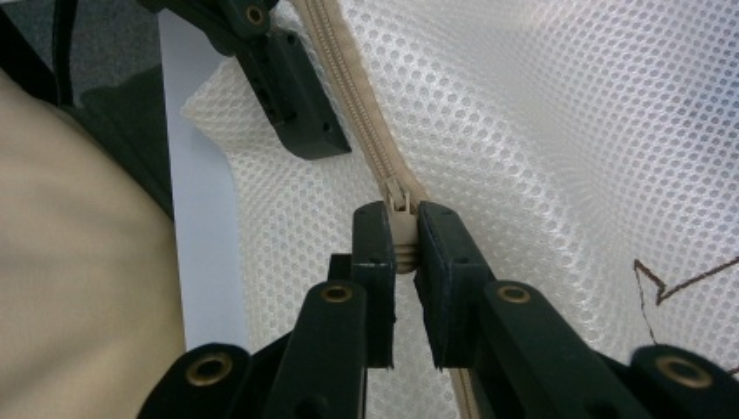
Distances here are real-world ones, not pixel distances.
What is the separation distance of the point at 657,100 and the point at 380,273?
0.498 ft

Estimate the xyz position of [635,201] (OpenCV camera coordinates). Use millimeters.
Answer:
(105, -3, 148)

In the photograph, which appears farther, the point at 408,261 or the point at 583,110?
the point at 583,110

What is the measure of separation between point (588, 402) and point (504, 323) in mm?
16

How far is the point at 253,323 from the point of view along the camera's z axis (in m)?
0.129

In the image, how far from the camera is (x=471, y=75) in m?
0.119

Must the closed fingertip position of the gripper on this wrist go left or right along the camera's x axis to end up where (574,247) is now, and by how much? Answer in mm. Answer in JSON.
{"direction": "right", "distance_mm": 53}

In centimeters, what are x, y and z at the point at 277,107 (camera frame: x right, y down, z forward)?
(-2.8, -3.1, 11.7)

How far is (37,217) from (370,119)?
179 mm

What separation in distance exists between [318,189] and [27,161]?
0.161m

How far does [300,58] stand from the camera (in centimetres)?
11.0

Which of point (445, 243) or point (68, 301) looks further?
point (68, 301)

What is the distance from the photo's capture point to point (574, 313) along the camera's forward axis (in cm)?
11.3

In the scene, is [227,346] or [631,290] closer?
[227,346]

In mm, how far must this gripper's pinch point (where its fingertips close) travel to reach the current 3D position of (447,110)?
39

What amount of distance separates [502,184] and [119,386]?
7.07 inches

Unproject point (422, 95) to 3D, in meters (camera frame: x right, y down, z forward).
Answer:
(0.016, -0.034, 0.114)

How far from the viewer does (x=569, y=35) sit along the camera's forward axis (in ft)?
0.549

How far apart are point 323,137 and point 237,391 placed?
0.072m

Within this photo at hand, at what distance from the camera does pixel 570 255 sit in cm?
11.3

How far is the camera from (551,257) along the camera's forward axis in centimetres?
11.4

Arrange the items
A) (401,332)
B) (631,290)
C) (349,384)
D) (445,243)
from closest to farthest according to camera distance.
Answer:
(349,384) → (445,243) → (401,332) → (631,290)

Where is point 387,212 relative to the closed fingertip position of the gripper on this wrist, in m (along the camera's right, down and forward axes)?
(-0.004, -0.006, -0.017)

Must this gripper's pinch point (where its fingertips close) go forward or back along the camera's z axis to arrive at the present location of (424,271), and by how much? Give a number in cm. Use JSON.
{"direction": "back", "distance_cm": 2.4}

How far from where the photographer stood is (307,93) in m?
0.109

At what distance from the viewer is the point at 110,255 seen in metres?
0.184

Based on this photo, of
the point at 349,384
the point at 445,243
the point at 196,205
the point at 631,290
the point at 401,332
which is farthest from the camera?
the point at 196,205
